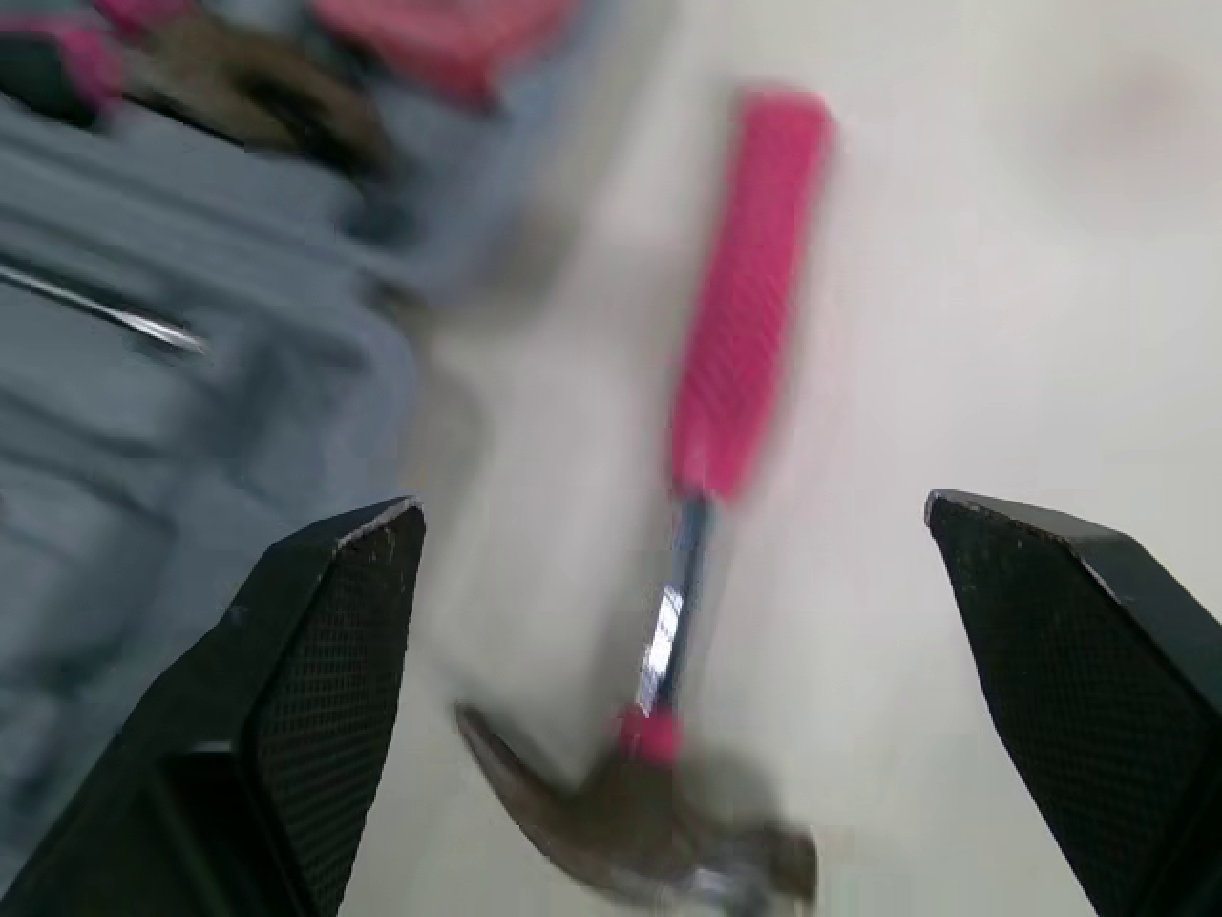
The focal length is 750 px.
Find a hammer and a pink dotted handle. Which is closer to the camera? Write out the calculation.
Hammer: pixel (625, 831), depth ≈ 13.9 cm
Pink dotted handle: pixel (732, 371), depth ≈ 16.2 cm
Depths: 13.9 < 16.2
Closer to the camera: hammer
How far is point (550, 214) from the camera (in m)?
0.17
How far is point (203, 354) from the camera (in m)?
0.15
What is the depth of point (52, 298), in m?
0.15
